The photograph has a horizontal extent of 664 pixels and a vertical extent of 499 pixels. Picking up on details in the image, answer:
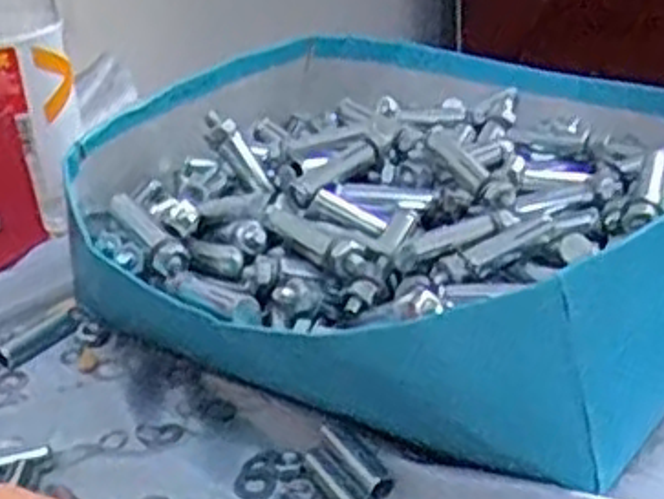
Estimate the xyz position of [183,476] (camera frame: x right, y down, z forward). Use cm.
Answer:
(-6.0, 9.1, 41.4)

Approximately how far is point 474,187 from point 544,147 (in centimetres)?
7.9

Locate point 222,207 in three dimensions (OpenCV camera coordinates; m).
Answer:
(-0.045, -0.017, 0.429)

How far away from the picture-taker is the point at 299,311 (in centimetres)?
37.8

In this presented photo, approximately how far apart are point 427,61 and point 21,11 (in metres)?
0.236

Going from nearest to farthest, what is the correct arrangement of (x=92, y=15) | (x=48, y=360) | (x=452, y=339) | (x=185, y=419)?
(x=452, y=339) → (x=185, y=419) → (x=48, y=360) → (x=92, y=15)

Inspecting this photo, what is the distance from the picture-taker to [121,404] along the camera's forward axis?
45.5 centimetres

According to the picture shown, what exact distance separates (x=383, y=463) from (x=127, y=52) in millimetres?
1085

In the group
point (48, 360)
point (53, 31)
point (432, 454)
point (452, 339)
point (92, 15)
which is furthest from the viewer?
point (92, 15)

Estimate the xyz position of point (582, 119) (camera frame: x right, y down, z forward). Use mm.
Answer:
(133, -69, 543)

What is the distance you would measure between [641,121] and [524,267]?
0.177m

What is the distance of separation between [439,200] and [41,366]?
0.205 meters

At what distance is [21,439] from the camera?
1.437 feet

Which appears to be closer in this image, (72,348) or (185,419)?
(185,419)

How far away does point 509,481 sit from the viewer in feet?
1.243

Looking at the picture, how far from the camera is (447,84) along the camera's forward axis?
606mm

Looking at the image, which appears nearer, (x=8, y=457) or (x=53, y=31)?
(x=8, y=457)

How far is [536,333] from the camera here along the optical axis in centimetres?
35.4

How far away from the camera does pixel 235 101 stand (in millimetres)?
574

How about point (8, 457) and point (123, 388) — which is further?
point (123, 388)

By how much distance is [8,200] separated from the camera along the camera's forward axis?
0.569 meters

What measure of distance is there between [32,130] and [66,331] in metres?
0.156

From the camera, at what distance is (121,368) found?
47.8 cm
